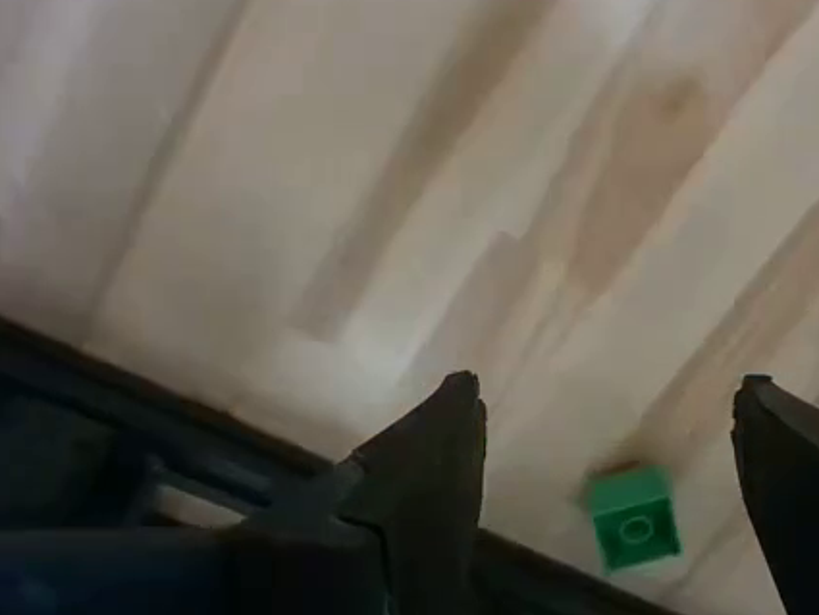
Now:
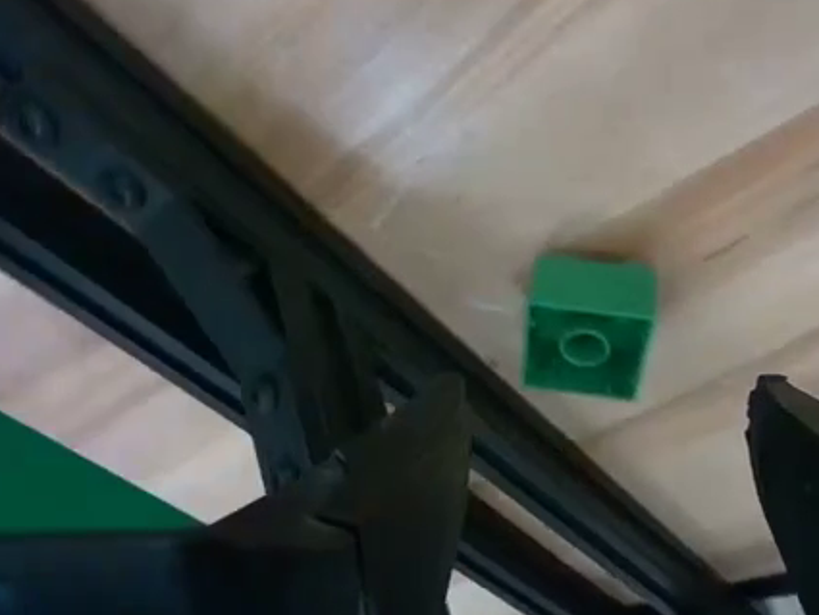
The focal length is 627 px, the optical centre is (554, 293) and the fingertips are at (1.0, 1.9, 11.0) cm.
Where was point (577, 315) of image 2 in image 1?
[623, 511]
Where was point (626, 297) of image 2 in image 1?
[648, 487]
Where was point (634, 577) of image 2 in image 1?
out of view
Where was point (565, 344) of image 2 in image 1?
[624, 532]
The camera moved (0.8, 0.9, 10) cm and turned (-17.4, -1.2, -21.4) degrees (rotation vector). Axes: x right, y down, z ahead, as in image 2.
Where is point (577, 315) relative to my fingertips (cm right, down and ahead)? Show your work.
In image 1: (623, 511)
Lens distortion: small
With the camera's turn undone = (623, 511) rotated by (17.4, 1.2, 21.4) degrees = (586, 328)
Disparity in y = 328 − 315 = 13 px
Pixels from centre = 328 − 293 = 35 px
Depth = (focal length × move down − pixels from centre × move ahead) / disparity = (627 × 0.9 − 35 × 10) / 13 = (564.3 − 350) / 13 = 214.3 / 13 = 16.5 cm
Right of the camera = (x − centre x) × depth / focal length = (577 − 554) × 16.5 / 627 = 0.6 cm
Down from the camera = (y − centre y) × depth / focal length = (315 − 293) × 16.5 / 627 = 0.6 cm
Offset = (right, down, depth) − fingertips = (0.6, 0.6, 16.5) − (1.0, 1.9, 11.0) = (-0.4, -1.3, 5.5) cm
Would closing now pinch that exact spot? no
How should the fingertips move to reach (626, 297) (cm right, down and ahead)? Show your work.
In image 1: (648, 487)
Lens distortion: small
With the camera's turn undone = (648, 487) rotated by (17.4, 1.2, 21.4) degrees = (617, 317)
Disparity in y = 317 − 297 = 20 px
Pixels from centre = 317 − 293 = 24 px
Depth = (focal length × move down − pixels from centre × move ahead) / disparity = (627 × 0.9 − 24 × 10) / 20 = (564.3 − 240) / 20 = 324.3 / 20 = 16.2 cm
Right of the camera = (x − centre x) × depth / focal length = (626 − 554) × 16.2 / 627 = 1.9 cm
Down from the camera = (y − centre y) × depth / focal length = (297 − 293) × 16.2 / 627 = 0.1 cm
Offset = (right, down, depth) − fingertips = (1.9, 0.1, 16.2) − (1.0, 1.9, 11.0) = (0.9, -1.8, 5.2) cm
Would closing now pinch that exact spot? no
